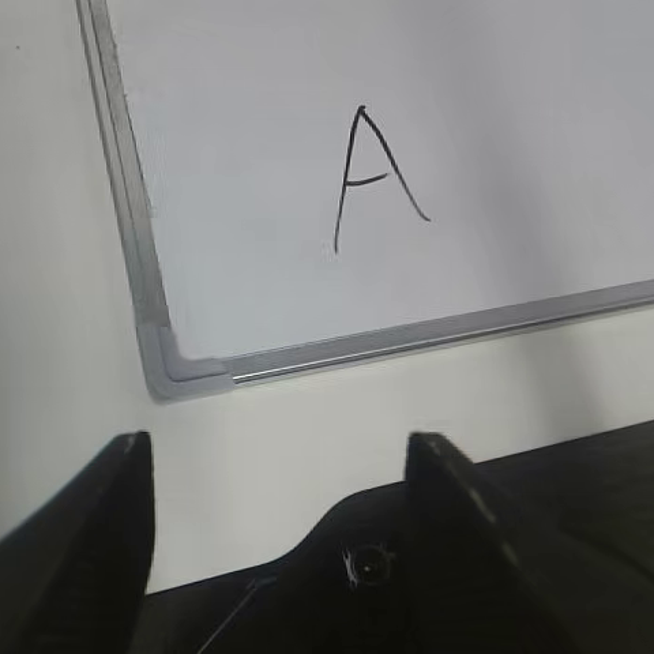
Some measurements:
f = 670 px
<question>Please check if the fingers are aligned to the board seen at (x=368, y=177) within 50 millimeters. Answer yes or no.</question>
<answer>no</answer>
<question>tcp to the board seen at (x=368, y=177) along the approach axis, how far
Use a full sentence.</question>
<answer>Only counting the approach direction, the board seen at (x=368, y=177) is forward of the fingertip plane by 346 millimeters.</answer>
